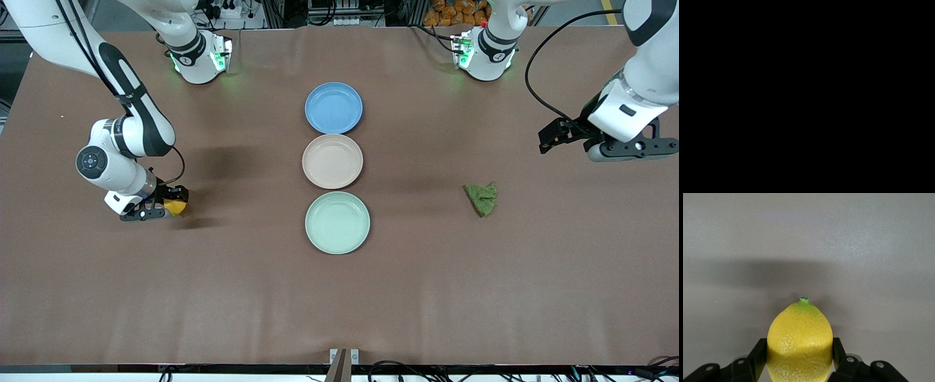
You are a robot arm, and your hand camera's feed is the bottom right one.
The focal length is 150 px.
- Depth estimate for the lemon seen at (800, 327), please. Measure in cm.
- 12.7 centimetres or so.
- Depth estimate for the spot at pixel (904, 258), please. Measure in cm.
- 15.1 centimetres or so.
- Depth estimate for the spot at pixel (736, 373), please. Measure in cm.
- 9.6 centimetres or so.
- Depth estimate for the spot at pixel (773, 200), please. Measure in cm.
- 14.3 centimetres or so.
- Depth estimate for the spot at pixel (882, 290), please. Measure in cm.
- 15.8 centimetres or so.
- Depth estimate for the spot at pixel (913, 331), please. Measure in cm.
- 16.6 centimetres or so.
